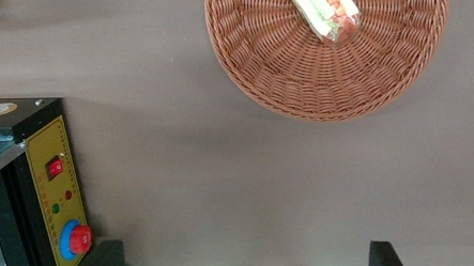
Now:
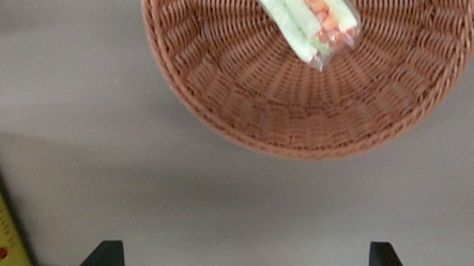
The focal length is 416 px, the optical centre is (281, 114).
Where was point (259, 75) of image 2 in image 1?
[283, 57]
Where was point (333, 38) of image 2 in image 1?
[342, 20]
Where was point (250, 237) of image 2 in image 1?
[266, 194]
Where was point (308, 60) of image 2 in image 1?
[325, 35]
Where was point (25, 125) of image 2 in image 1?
[95, 92]
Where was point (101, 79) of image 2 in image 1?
[160, 57]
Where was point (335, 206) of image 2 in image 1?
[335, 169]
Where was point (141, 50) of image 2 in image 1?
[194, 36]
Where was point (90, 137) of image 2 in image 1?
[146, 104]
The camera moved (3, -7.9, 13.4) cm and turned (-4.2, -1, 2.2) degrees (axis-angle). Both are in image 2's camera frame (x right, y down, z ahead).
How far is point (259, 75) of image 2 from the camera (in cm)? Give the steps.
Same point in image 1: (283, 57)
Lens distortion: small
Without the rotation = (283, 57) rotated by (4.2, 1, -2.2) degrees = (288, 25)
Shift in y = 25 - 75 = -50 px
Pixels from centre = 25 - 114 = -89 px
Depth = (focal length · move down - pixels from centre · move ahead) / shift = (416 · (-7.9) - (-89) · 13.4) / (-50) = (-3286.4 - (-1192.6)) / (-50) = -2093.8 / (-50) = 41.9 cm
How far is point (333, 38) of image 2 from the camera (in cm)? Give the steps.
Same point in image 1: (342, 20)
Lens distortion: small
Without the rotation = (342, 20) rotated by (4.2, 1, -2.2) degrees = (346, -15)
Shift in y = -15 - 38 = -53 px
Pixels from centre = -15 - 114 = -129 px
Depth = (focal length · move down - pixels from centre · move ahead) / shift = (416 · (-7.9) - (-129) · 13.4) / (-53) = (-3286.4 - (-1728.6)) / (-53) = -1557.8 / (-53) = 29.4 cm
